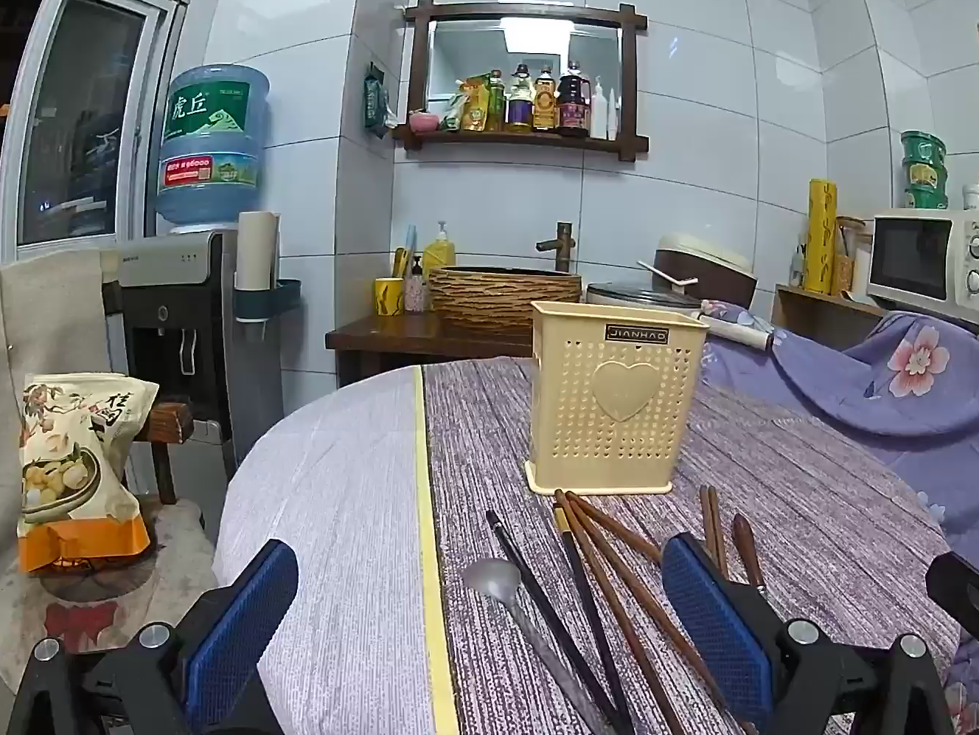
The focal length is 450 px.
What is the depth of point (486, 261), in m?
1.337
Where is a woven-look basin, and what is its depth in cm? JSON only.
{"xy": [488, 297], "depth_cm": 95.8}
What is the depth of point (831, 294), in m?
1.023
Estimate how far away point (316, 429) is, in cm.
47.7
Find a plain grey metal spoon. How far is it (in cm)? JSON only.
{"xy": [492, 577], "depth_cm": 27.3}
